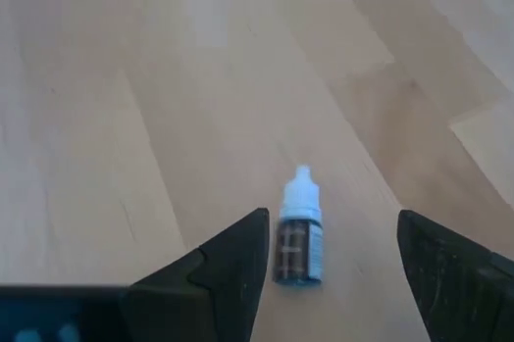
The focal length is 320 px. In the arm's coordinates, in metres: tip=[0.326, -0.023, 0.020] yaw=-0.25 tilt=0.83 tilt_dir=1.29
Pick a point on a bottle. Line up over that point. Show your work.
Bottle: at (298, 264)
Where the gripper would land: (327, 250)
Error right in the image: about -0.012 m
Error up in the image: about -0.009 m
Image right, in the arm's axes = (cos(yaw), sin(yaw)) = (cos(-0.25), sin(-0.25)) = (0.969, -0.247)
Image up, in the arm's axes = (-sin(yaw), cos(yaw)) = (0.247, 0.969)
Move = error right * image right + error up * image up = -0.012 * (0.969, -0.247) + (-0.009) * (0.247, 0.969) = (-0.014, -0.006) m
Target = tip + move = (0.326, -0.023) + (-0.014, -0.006) = (0.312, -0.029) m
Distance to move = sqrt((-0.014)^2 + (-0.006)^2) = 0.015 m
Lined up already (within 0.02 m)? 0.015 < 0.02, so yes
